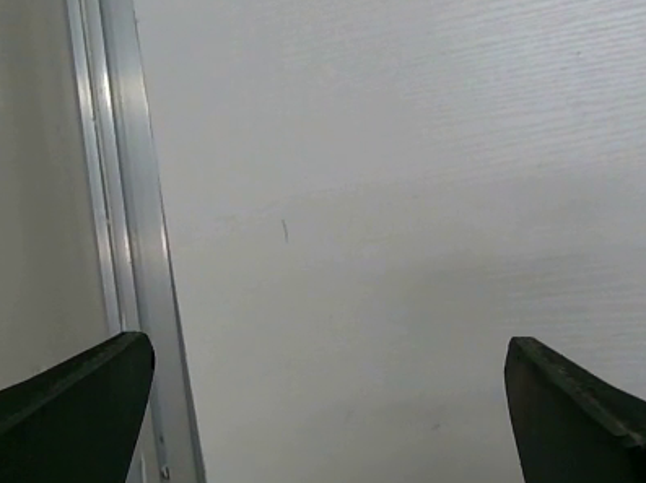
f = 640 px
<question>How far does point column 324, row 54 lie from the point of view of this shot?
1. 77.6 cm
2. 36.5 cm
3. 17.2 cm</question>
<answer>2.</answer>
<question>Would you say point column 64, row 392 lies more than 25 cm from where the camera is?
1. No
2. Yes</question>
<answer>1.</answer>
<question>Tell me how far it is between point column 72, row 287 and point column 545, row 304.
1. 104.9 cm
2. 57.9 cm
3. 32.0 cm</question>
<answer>3.</answer>
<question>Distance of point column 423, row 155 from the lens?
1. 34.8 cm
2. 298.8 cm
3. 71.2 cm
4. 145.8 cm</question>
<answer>1.</answer>
